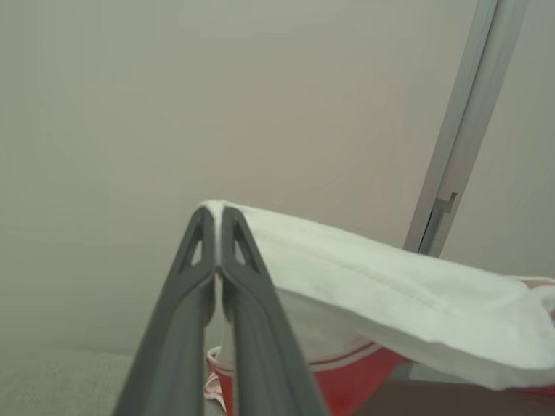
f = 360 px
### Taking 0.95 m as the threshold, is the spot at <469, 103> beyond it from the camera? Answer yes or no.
No.

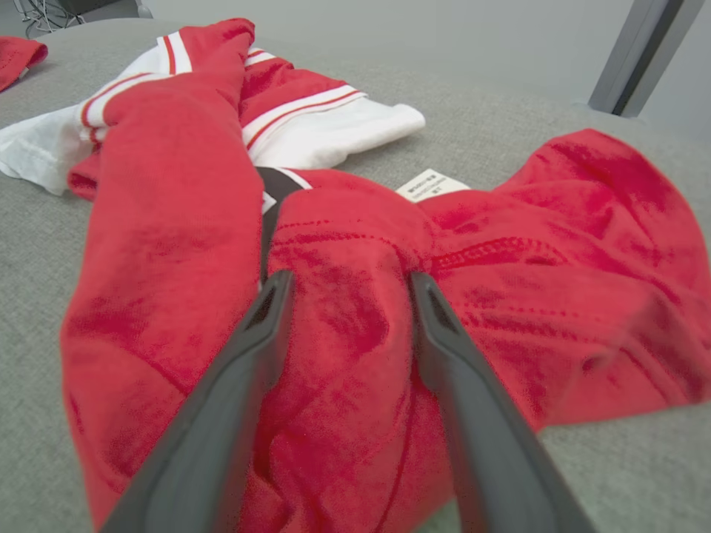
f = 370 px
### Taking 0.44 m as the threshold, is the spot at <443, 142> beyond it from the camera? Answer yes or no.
No.

